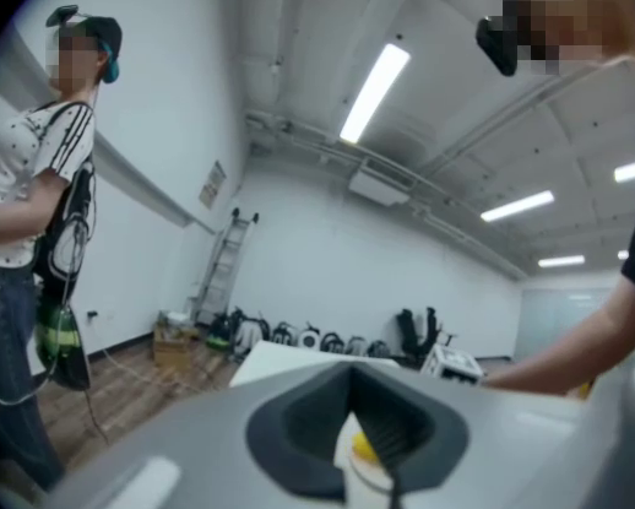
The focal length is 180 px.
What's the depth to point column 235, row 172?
That's 2814 mm.
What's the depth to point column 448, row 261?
That's 3620 mm.
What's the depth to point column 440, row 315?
That's 3349 mm.
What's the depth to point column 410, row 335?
That's 2912 mm.
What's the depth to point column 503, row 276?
That's 3952 mm.
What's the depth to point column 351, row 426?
That's 296 mm.
